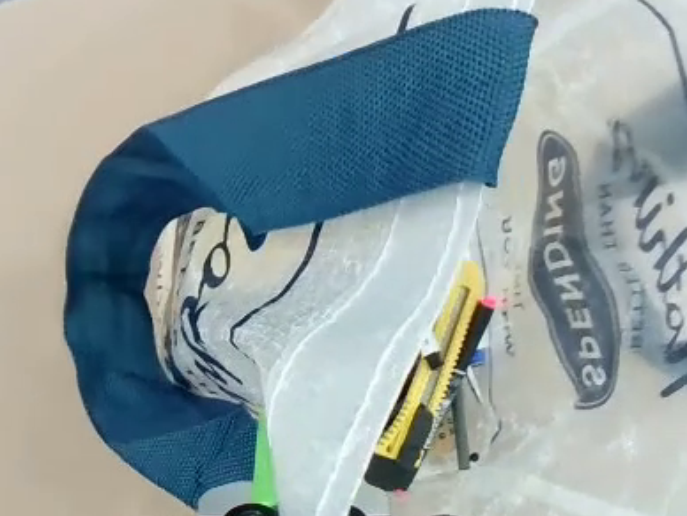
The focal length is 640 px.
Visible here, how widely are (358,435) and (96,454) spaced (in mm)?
293

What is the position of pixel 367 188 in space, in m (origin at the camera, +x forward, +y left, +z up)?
(0.124, -0.005, 0.013)

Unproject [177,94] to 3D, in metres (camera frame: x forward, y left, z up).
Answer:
(0.387, 0.103, 0.104)

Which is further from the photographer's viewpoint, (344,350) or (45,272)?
(45,272)

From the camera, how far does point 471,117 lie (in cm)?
10.9

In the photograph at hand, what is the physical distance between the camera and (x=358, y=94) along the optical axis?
0.385 ft

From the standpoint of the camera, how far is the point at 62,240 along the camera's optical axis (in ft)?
1.173

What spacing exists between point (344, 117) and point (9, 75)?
0.327m

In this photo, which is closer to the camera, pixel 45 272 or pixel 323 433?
pixel 323 433

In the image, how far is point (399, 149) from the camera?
0.118 metres

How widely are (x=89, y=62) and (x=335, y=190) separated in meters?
0.312

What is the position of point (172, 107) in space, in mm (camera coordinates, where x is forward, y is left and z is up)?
(386, 106, 95)

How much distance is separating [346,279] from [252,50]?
0.317 metres

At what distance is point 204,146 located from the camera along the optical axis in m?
0.136

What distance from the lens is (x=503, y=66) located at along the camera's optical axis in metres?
0.106

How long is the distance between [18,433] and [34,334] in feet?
0.200

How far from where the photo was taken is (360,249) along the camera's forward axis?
0.127 m

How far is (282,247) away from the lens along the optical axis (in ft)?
0.475

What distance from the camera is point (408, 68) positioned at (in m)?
0.111

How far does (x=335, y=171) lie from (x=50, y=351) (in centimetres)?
29.0
